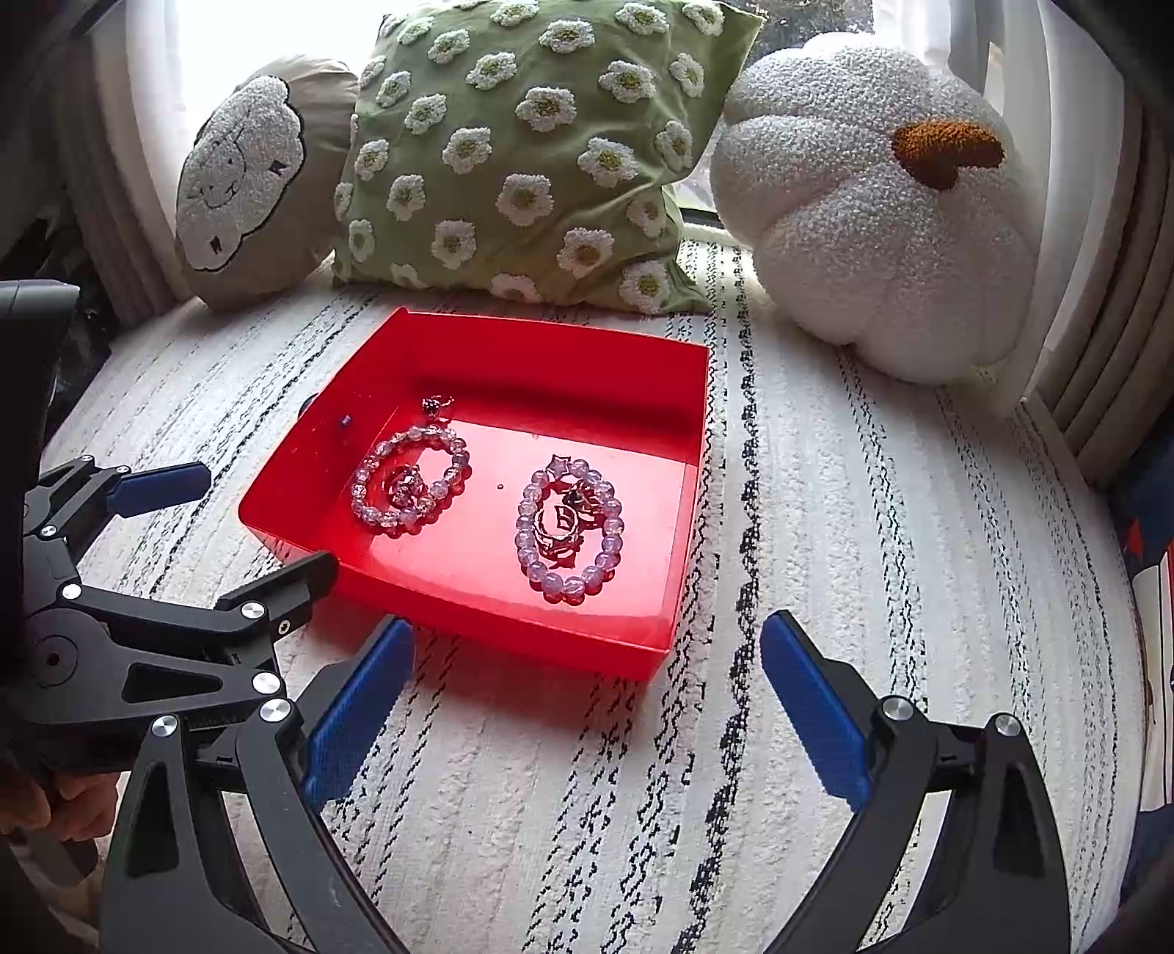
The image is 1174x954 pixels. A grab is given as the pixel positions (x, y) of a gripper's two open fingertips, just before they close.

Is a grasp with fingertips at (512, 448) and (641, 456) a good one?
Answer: No

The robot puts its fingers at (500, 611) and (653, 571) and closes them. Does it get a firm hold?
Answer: No

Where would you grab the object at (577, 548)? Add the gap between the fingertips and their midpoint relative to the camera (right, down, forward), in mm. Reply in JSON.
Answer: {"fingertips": [[497, 524], [643, 530]], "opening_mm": 75, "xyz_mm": [-8, 20, 231]}

